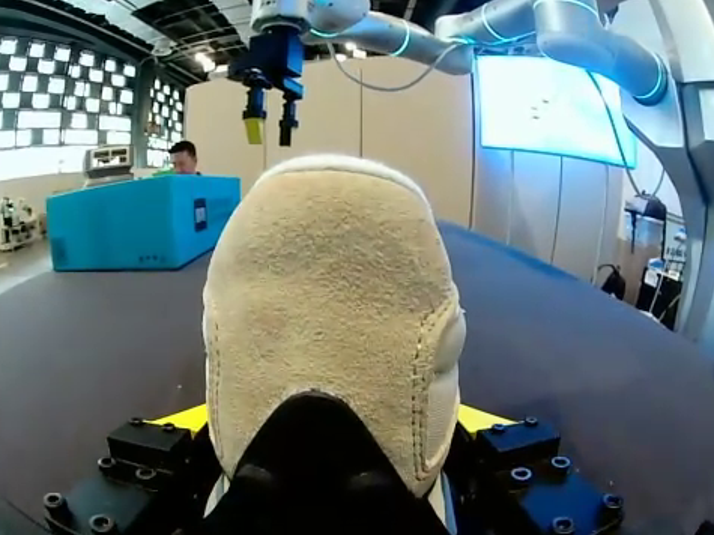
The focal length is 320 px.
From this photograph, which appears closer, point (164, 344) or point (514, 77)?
point (164, 344)

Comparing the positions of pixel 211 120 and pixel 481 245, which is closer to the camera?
pixel 481 245

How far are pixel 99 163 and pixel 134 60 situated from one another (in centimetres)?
400.5

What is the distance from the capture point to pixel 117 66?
4.006 meters

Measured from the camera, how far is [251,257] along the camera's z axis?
6.8 cm

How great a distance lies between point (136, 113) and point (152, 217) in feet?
21.611

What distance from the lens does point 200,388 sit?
168mm

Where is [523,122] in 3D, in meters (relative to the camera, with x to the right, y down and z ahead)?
(1.040, -0.902, 1.625)

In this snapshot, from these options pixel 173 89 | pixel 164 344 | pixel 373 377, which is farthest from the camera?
pixel 173 89

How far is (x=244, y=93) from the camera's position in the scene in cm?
223.4

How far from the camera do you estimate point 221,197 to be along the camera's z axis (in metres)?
0.598

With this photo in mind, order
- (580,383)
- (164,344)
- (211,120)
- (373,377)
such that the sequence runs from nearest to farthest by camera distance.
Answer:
1. (373,377)
2. (580,383)
3. (164,344)
4. (211,120)

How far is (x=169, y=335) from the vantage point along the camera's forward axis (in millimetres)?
227

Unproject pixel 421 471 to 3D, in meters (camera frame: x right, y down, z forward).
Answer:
(0.016, 0.046, 0.061)

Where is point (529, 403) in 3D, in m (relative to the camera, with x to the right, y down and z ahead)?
(0.108, 0.081, 0.162)

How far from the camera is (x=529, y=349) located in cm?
22.8

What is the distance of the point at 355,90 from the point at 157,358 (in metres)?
2.364

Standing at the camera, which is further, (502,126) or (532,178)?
(532,178)

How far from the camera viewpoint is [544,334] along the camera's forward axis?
25.3cm

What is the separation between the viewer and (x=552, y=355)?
0.710 ft

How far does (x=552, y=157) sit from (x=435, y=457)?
2.683 meters

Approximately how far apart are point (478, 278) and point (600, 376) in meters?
0.251

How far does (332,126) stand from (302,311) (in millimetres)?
2407
